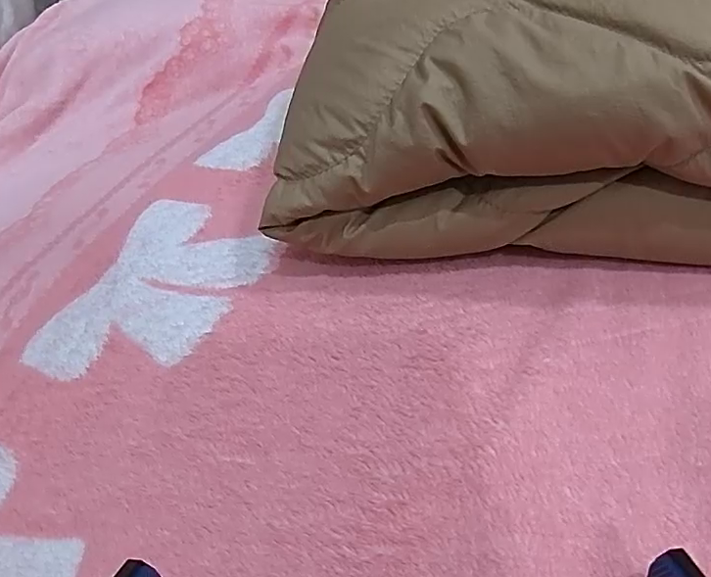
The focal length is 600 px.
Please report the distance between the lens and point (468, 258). 8.6 inches.
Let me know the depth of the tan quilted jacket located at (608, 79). 6.2 inches.
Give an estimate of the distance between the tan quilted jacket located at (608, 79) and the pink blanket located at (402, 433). 4.7 inches.
